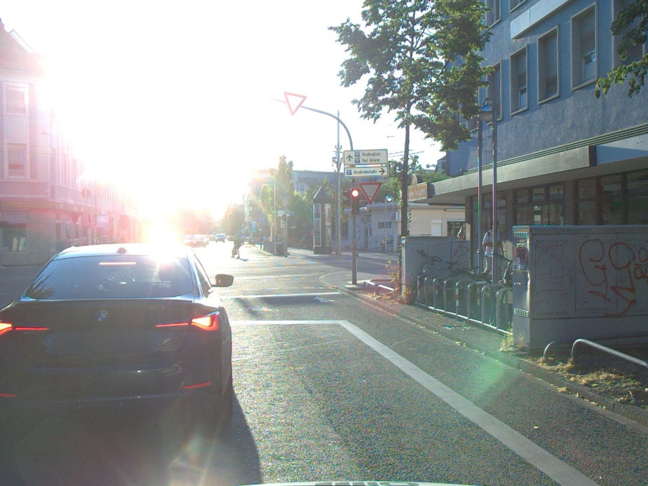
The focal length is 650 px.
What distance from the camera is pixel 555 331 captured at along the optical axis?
883cm

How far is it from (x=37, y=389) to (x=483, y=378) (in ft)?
15.8

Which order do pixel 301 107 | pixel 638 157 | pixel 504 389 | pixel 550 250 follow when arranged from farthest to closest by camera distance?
pixel 301 107, pixel 638 157, pixel 550 250, pixel 504 389

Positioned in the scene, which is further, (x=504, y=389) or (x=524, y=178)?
(x=524, y=178)

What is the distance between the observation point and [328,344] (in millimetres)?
9691

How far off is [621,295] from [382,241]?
44.9m

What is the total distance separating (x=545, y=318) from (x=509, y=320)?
2.17 metres

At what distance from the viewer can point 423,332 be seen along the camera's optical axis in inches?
437

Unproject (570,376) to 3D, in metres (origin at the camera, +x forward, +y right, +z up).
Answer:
(7.20, 2.73, -1.40)

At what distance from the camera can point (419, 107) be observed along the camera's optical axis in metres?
16.0

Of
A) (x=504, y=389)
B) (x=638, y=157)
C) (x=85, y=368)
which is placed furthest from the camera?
(x=638, y=157)

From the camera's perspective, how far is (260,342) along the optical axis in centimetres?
967

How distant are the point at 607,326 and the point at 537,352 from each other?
1.13 meters

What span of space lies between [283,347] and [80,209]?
1637 inches

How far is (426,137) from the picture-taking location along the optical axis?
57.9 feet

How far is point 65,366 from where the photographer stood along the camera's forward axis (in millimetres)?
4485

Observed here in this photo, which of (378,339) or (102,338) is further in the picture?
(378,339)

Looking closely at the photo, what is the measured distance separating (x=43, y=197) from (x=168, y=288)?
39501 millimetres

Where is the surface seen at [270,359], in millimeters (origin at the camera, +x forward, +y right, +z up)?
(8372, -681, -1410)

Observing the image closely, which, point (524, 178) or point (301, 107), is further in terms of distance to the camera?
point (301, 107)

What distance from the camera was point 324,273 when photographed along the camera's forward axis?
92.7ft

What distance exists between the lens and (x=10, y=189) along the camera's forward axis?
39697mm

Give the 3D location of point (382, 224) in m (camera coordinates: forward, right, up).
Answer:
(58.45, 5.26, 1.53)
